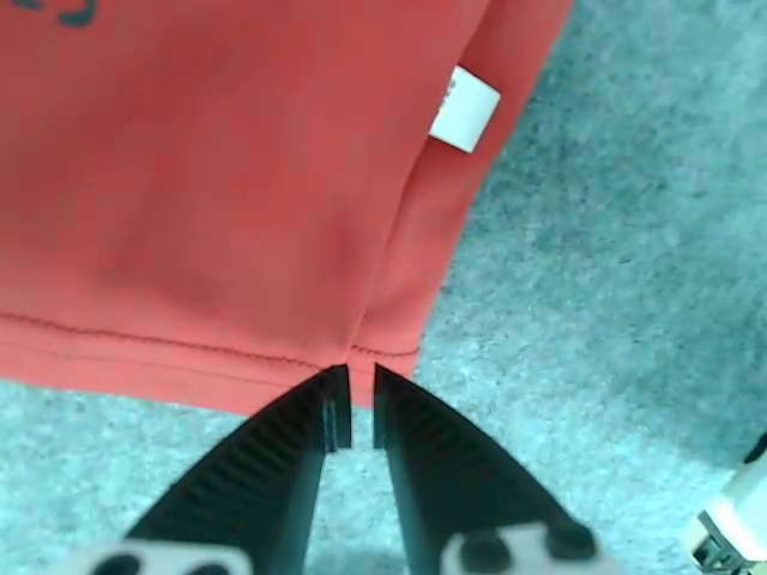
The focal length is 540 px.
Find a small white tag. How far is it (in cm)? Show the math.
Pixel: (464, 108)
Endpoints: (443, 100), (488, 121)
Span in the image = sqrt((488 - 443)**2 + (121 - 100)**2) = 50 px
True span ~ 1.2 cm
Distance = focal length * true span / span in the image = 540 * 1.2 / 50 = 13.0 cm
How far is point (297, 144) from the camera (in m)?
0.118
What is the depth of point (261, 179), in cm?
12.1
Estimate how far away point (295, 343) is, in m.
0.143
